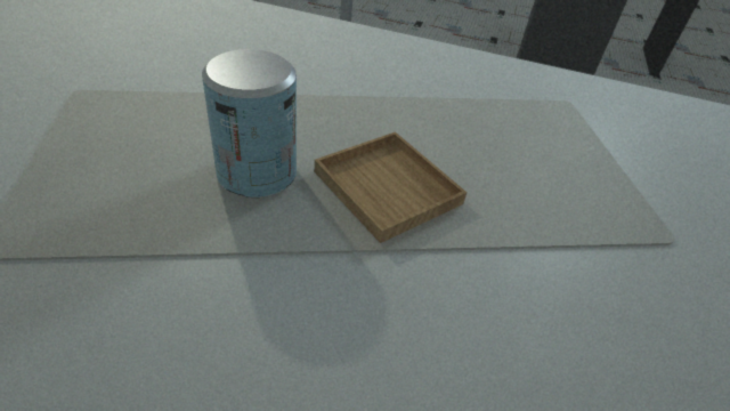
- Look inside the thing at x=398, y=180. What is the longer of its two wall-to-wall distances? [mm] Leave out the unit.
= 102
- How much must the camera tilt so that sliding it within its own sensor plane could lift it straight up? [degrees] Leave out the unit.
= 43
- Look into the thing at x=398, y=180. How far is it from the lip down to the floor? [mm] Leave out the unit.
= 12
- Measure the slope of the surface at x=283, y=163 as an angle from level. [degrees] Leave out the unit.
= 90
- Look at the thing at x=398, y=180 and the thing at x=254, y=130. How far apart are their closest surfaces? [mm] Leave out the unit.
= 17
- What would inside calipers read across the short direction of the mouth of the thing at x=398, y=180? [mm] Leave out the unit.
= 91
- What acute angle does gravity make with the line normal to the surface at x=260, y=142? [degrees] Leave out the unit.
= 90
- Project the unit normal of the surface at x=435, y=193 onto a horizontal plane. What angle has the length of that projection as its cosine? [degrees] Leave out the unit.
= 90
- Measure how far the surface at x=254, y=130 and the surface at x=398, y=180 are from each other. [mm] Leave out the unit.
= 151
